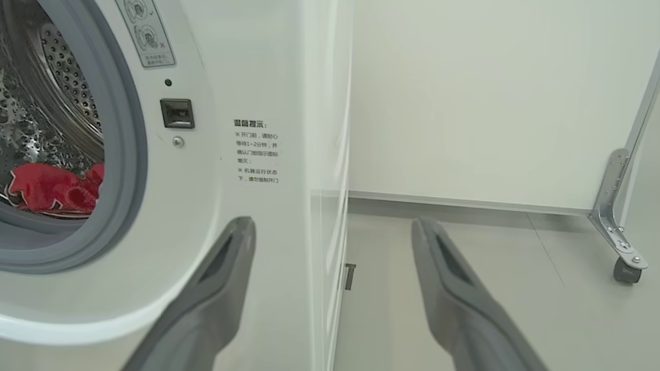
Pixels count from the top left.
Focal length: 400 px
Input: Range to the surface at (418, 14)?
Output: 29.6 inches
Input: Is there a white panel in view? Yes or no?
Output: yes
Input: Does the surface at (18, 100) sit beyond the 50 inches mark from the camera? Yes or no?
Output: no
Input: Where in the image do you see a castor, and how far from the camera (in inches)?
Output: (626, 271), 31.0 inches
